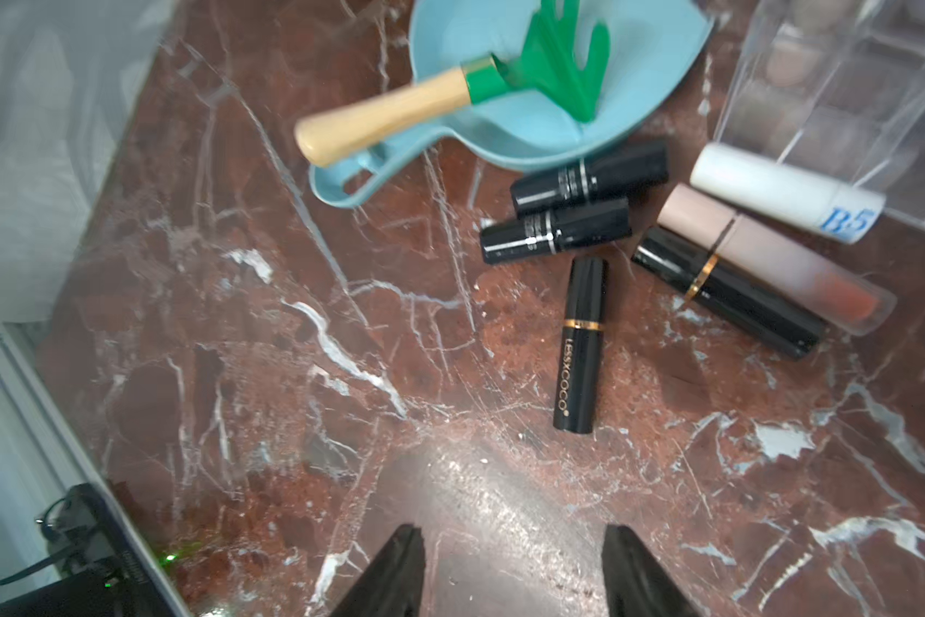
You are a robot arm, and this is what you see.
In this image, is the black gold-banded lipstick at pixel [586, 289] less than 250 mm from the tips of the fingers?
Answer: yes
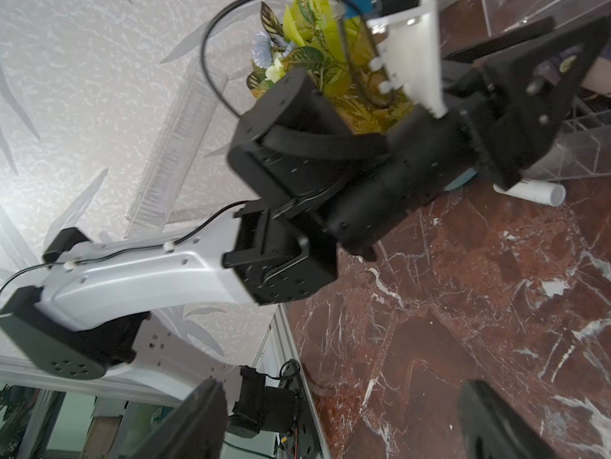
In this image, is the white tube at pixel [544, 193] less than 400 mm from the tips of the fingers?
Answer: yes
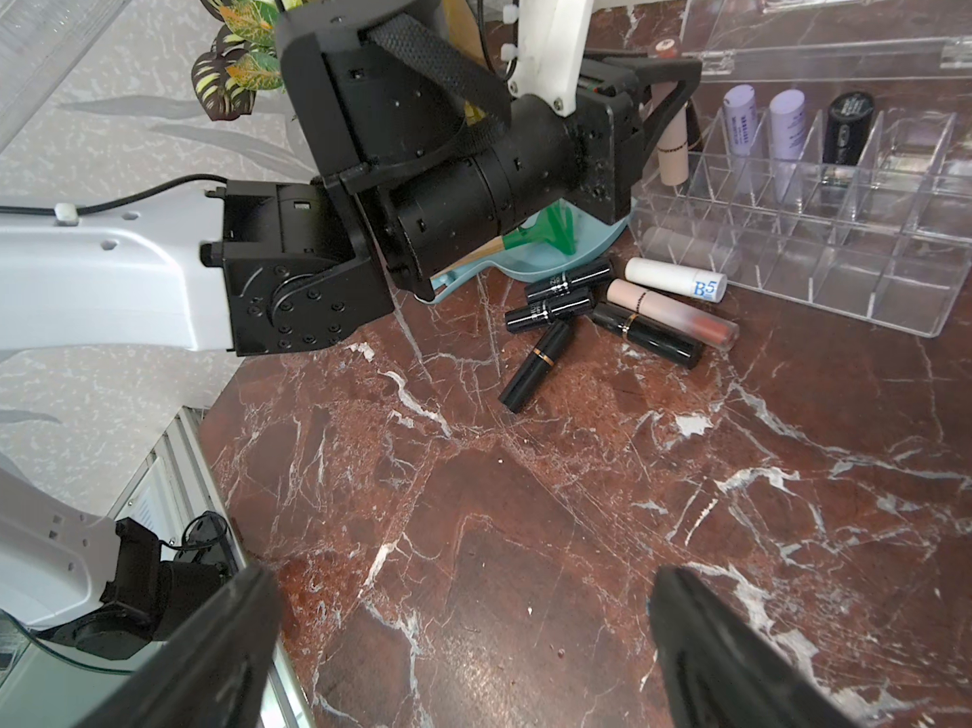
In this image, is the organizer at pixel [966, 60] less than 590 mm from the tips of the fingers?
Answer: yes
